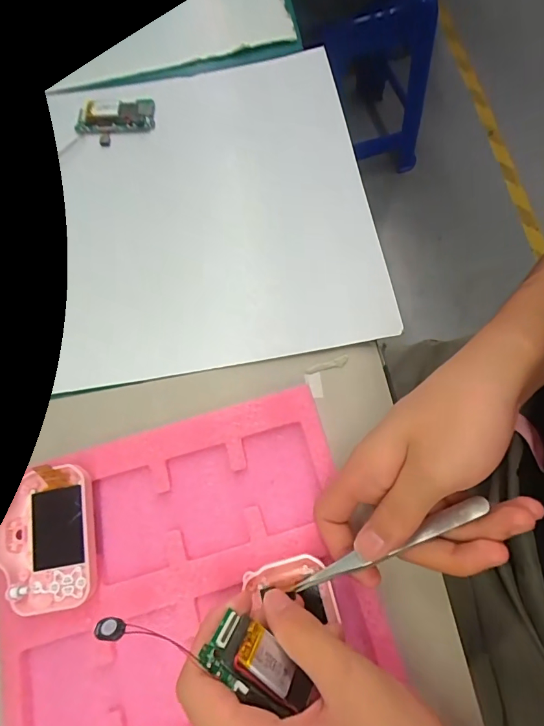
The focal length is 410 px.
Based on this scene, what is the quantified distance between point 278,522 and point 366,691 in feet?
0.355

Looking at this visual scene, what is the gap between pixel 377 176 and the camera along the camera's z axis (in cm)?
118.6

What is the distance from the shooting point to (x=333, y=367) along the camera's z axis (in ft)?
1.015

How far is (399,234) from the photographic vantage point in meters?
1.185

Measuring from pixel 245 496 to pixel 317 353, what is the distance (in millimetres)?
115

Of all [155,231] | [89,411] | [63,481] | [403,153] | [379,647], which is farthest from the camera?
[403,153]

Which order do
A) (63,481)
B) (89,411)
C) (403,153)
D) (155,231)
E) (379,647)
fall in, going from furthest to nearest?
(403,153), (155,231), (89,411), (63,481), (379,647)

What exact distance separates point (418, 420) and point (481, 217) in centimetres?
122.6

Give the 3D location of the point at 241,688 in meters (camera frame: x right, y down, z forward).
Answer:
(-0.014, 0.152, 0.193)

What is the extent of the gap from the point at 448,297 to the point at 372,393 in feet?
3.210

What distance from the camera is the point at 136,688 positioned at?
0.244 m

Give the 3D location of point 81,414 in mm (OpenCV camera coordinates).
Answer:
(-140, 38, 303)

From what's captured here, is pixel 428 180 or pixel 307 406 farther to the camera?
pixel 428 180

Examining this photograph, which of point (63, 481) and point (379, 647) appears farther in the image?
point (63, 481)

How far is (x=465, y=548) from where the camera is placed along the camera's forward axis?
0.718 ft

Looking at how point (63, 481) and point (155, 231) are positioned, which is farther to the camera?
point (155, 231)

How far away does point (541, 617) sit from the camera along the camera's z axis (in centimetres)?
34.9

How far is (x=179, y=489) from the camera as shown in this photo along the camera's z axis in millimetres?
282

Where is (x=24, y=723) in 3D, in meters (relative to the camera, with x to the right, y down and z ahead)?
(-0.143, 0.208, 0.239)

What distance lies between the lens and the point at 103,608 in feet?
0.838

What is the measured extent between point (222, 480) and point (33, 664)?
0.503ft

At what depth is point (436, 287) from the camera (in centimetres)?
116.6

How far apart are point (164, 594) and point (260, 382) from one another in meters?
0.152
